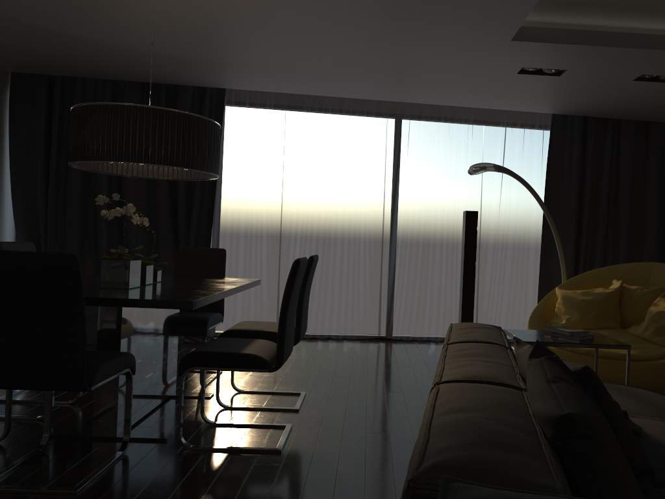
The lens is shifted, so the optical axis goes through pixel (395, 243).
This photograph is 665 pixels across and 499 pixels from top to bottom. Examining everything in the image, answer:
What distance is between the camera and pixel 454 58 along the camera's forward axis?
173 inches

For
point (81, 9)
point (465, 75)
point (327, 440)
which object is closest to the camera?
point (327, 440)

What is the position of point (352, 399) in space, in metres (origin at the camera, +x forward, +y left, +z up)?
(3.86, 0.29, -1.05)

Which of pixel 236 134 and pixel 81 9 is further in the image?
pixel 236 134

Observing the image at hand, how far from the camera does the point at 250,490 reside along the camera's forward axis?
2.39 metres

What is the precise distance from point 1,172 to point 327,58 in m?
3.46

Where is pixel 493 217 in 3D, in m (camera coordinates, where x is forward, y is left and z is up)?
(6.40, -1.10, 0.29)

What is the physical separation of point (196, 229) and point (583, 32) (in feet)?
13.2

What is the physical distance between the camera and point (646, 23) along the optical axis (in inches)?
158

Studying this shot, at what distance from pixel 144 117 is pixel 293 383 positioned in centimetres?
216

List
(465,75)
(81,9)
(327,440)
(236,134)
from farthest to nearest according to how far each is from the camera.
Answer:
(236,134)
(465,75)
(81,9)
(327,440)

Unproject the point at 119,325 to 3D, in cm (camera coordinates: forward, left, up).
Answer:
(290, 140, -41)

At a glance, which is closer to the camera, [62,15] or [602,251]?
[62,15]

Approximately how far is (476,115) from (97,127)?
430 centimetres

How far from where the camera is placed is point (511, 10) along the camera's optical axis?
345 centimetres

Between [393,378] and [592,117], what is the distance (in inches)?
143

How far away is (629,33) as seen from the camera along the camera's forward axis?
400 cm

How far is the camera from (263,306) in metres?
6.05

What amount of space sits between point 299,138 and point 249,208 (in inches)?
36.2

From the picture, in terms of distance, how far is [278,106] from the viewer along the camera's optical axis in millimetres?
6075

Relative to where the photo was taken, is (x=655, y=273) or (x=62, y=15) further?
(x=655, y=273)

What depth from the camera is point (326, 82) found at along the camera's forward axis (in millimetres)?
5207

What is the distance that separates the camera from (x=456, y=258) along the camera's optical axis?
640 cm
